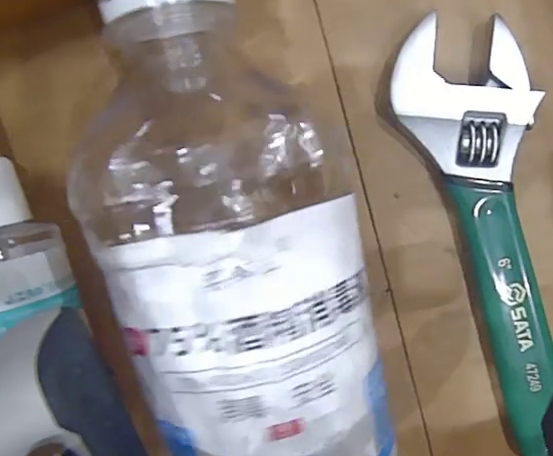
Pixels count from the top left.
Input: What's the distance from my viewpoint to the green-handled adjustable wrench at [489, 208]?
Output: About 0.141 meters.
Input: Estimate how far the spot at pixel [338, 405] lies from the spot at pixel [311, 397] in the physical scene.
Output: About 0.008 meters.
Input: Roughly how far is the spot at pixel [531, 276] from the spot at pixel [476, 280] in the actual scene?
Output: About 0.017 meters.
